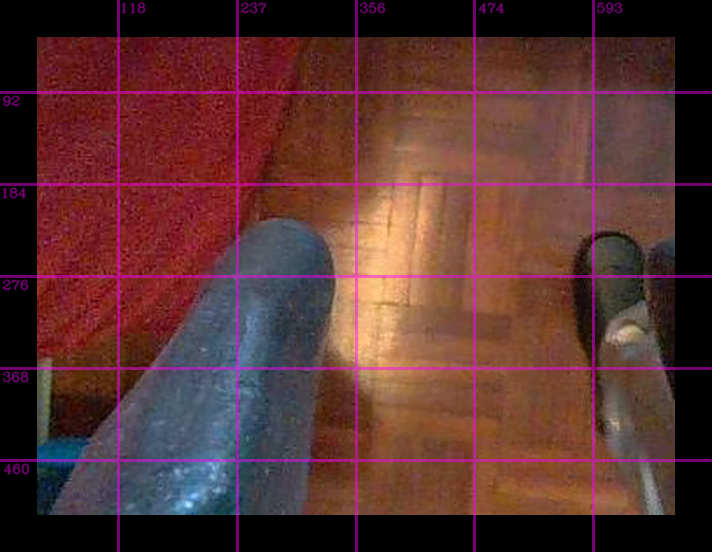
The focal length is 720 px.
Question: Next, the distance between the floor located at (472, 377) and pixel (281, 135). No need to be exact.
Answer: Roughly 29 cm in a straight line.

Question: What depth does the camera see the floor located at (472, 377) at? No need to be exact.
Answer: Maybe 67 cm.

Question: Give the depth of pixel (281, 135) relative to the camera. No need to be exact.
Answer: That's 67 cm.

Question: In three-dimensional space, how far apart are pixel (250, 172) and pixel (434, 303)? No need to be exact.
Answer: Approximately 21 cm.

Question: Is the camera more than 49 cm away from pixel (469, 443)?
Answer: yes

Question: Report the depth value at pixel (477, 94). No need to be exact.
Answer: 64 cm, roughly.

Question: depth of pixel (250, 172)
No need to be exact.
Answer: Estimated at 65 cm.

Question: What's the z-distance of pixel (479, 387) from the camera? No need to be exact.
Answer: Looks like 67 cm.

